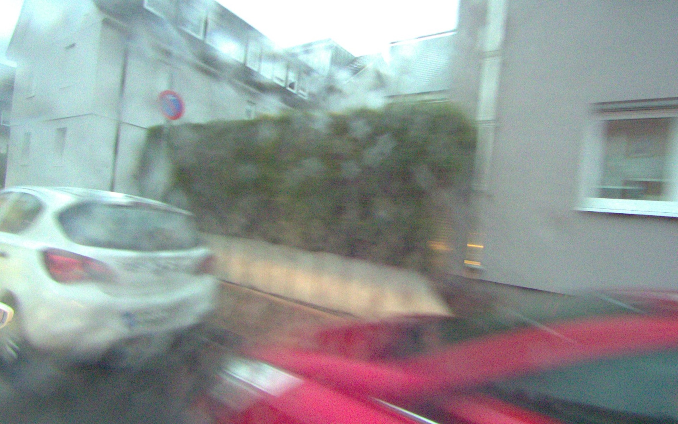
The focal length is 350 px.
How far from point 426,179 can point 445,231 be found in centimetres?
90

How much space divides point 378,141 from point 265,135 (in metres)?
2.01

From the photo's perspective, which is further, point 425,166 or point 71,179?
point 71,179

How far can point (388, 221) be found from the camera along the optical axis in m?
4.44

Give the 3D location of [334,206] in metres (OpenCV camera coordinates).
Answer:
(-0.08, -0.20, 4.80)

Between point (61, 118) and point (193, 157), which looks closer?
point (193, 157)

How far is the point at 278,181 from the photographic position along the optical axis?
5359mm

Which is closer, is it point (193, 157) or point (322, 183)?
point (322, 183)

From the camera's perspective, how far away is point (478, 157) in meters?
4.99

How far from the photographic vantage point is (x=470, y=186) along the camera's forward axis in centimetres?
508

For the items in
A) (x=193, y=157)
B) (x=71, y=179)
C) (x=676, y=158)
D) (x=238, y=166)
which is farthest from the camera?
(x=71, y=179)

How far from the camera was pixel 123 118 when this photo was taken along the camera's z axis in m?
11.3

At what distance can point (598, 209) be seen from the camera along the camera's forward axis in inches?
178

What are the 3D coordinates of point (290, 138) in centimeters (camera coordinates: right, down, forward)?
(-75, -120, 522)

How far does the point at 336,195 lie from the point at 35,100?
48.7 feet

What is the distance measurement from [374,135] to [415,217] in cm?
113

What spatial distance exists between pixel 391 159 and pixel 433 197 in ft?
2.28

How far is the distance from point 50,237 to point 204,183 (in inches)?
143

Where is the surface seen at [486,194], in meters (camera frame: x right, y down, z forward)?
(2.05, -0.37, 4.91)

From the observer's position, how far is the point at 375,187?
4.49m

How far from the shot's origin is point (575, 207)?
14.5 ft

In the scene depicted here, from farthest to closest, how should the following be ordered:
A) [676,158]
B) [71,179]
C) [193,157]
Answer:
[71,179] → [193,157] → [676,158]

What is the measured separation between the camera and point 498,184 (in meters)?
4.91
